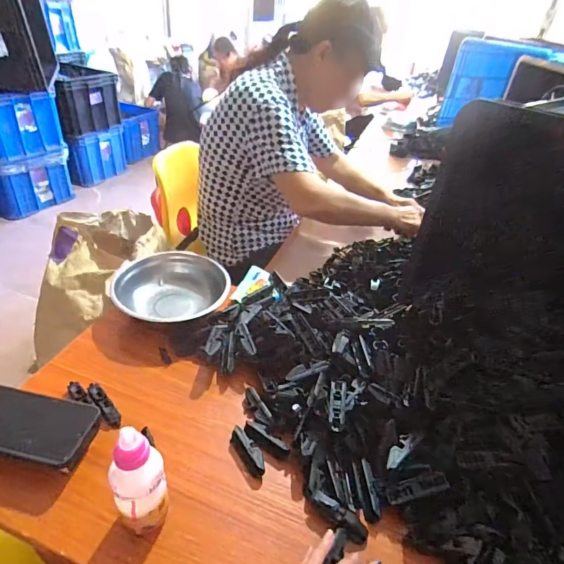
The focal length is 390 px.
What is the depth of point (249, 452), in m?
0.498
